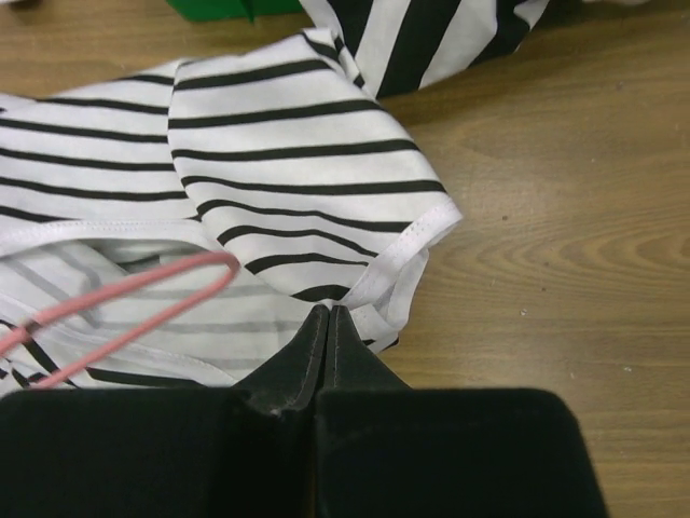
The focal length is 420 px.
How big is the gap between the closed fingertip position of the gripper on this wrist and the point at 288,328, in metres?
0.063

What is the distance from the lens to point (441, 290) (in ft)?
0.819

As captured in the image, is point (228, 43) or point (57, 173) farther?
point (228, 43)

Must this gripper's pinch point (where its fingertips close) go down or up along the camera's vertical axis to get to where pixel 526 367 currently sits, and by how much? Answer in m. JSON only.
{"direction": "down", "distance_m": 0.042}

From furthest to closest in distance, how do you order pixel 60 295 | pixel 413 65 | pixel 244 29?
pixel 244 29
pixel 60 295
pixel 413 65

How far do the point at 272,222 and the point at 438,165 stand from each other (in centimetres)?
10.9

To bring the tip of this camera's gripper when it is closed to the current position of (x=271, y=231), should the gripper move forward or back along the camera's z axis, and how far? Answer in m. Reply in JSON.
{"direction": "forward", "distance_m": 0.048}

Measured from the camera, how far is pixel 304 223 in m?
0.200

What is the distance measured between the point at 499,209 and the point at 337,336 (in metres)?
0.169

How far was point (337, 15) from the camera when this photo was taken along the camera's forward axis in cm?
18.2

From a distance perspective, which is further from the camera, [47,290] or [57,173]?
[57,173]

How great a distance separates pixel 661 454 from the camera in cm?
23.7

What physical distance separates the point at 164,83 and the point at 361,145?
12.9cm

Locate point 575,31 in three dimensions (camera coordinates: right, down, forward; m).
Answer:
(0.131, -0.132, 0.241)

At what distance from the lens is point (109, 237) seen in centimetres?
22.6

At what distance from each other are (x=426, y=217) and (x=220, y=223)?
0.096 m

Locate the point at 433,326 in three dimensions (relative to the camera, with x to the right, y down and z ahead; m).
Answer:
(0.051, 0.038, 0.250)

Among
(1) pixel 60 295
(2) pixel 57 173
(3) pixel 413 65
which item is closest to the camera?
(3) pixel 413 65

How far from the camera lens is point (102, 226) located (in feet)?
0.741

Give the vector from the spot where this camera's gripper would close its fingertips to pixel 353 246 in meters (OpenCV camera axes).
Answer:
(0.008, -0.026, 0.046)

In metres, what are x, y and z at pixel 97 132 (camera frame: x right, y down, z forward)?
(-0.142, -0.073, 0.237)

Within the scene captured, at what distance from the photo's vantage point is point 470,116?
0.248 meters

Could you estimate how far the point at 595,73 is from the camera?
0.240 m

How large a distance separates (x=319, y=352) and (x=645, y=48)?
0.263 m

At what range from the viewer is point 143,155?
23.4 cm

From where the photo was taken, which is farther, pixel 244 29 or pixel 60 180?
pixel 244 29

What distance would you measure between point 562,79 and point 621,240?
0.098 metres
